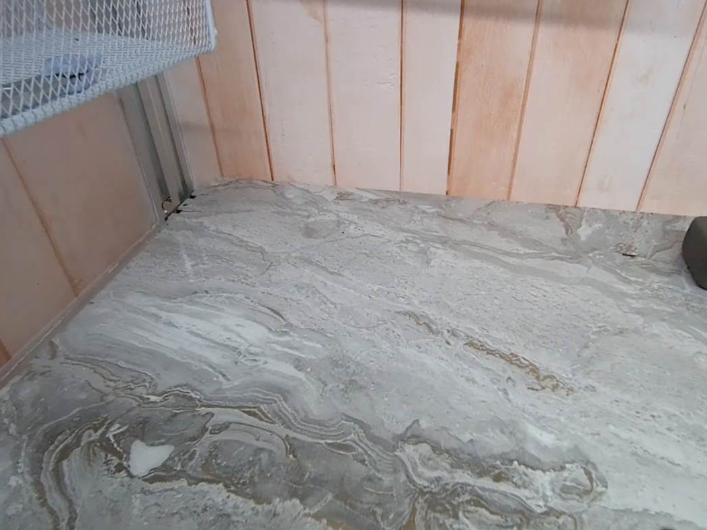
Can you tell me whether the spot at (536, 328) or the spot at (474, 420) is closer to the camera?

Pretty sure it's the spot at (474, 420).

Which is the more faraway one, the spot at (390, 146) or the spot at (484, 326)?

The spot at (390, 146), it's more distant.

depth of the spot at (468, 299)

It's about 32.2cm away.

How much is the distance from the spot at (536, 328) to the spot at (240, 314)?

Around 20.2cm, point to point.

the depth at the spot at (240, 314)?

Somewhere near 32.3cm.

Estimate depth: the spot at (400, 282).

About 34.2cm from the camera.

